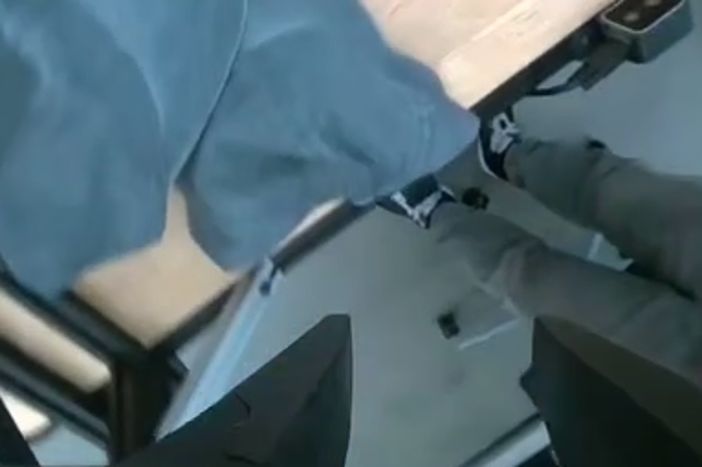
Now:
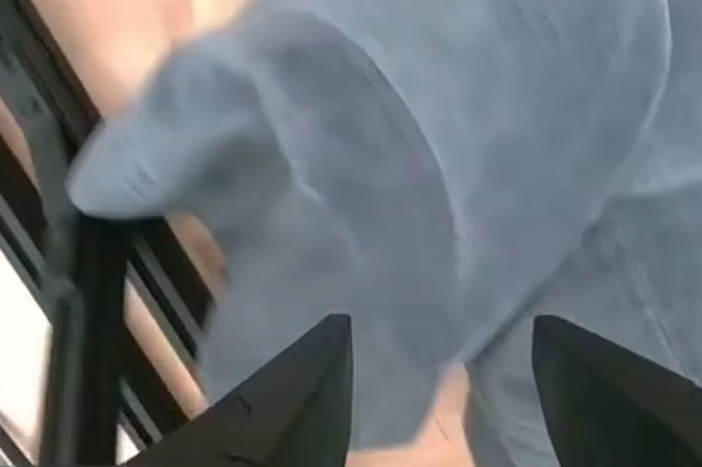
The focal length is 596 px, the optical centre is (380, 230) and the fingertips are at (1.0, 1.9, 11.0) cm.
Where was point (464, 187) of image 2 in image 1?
[148, 61]
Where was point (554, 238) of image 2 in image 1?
[211, 82]
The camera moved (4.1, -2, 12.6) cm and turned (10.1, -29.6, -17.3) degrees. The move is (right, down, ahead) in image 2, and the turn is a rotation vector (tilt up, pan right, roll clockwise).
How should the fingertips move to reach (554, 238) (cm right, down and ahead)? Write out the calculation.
Same point in image 1: (211, 82)
Lens distortion: too large to triangulate
Depth ~ 18.2 cm
Right of the camera = (x - centre x) * depth / focal length = (554 - 380) * 18.2 / 596 = 5.3 cm
Down from the camera = (y - centre y) * depth / focal length = (238 - 230) * 18.2 / 596 = 0.2 cm
Offset = (right, down, depth) - fingertips = (5.3, 0.2, 18.2) - (1.0, 1.9, 11.0) = (4.3, -1.7, 7.2) cm
Is that point where the fingertips would close? no
